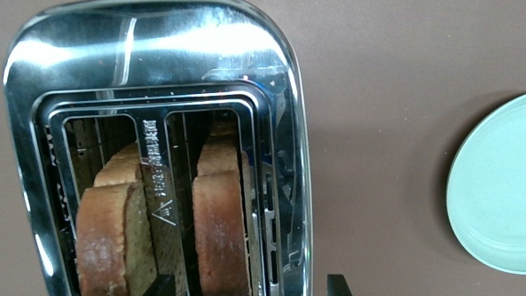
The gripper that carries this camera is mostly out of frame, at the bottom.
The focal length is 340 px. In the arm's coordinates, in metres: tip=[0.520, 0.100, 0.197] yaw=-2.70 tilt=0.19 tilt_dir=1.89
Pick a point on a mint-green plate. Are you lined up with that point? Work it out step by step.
Mint-green plate: at (501, 175)
Spot straight below the gripper: (250, 287)
Error right in the picture ~ 0.245 m
Error up in the picture ~ -0.015 m (measured parallel to the ground, though from here the point appears above the landing spot)
Picture right, in the arm's axes = (cos(yaw), sin(yaw)) = (cos(-2.70), sin(-2.70)) = (-0.904, -0.427)
Picture up, in the arm's axes = (-sin(yaw), cos(yaw)) = (0.427, -0.904)
Move = error right * picture right + error up * picture up = 0.245 * (-0.904, -0.427) + (-0.015) * (0.427, -0.904) = (-0.228, -0.091) m
New position = tip + move = (0.520, 0.100) + (-0.228, -0.091) = (0.292, 0.009) m
Length of the move = sqrt((-0.228)**2 + (-0.091)**2) = 0.245 m
Lined up (within 0.02 m)? 0.245 >= 0.02, so no
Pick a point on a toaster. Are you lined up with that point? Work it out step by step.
Toaster: at (106, 74)
Spot straight below the gripper: (250, 287)
Error right in the picture ~ -0.067 m
Error up in the picture ~ 0.100 m
Picture right, in the arm's axes = (cos(yaw), sin(yaw)) = (cos(-2.70), sin(-2.70)) = (-0.904, -0.427)
Picture up, in the arm's axes = (-sin(yaw), cos(yaw)) = (0.427, -0.904)
Move = error right * picture right + error up * picture up = -0.067 * (-0.904, -0.427) + 0.100 * (0.427, -0.904) = (0.103, -0.062) m
New position = tip + move = (0.520, 0.100) + (0.103, -0.062) = (0.623, 0.038) m
Length of the move = sqrt(0.103**2 + (-0.062)**2) = 0.120 m
Lined up (within 0.02 m)? 0.120 >= 0.02, so no
